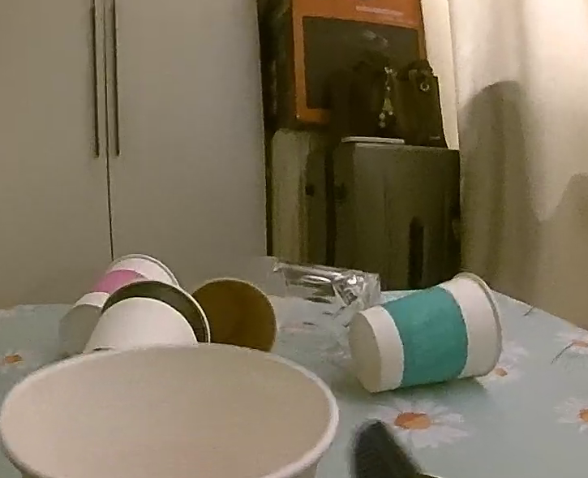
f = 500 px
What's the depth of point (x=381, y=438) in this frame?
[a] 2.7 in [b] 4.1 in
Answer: b
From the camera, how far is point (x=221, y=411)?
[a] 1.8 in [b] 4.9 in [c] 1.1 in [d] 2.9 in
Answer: b
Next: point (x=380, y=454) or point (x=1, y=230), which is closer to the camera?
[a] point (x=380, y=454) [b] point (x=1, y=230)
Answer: a
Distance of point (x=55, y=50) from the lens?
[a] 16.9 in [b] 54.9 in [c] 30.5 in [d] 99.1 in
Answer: b
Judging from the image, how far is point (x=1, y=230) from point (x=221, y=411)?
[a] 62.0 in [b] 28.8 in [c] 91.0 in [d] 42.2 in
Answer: a
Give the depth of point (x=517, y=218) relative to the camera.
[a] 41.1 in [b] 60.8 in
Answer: a
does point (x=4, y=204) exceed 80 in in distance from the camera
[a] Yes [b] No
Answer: b
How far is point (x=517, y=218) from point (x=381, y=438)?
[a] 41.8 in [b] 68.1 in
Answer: a
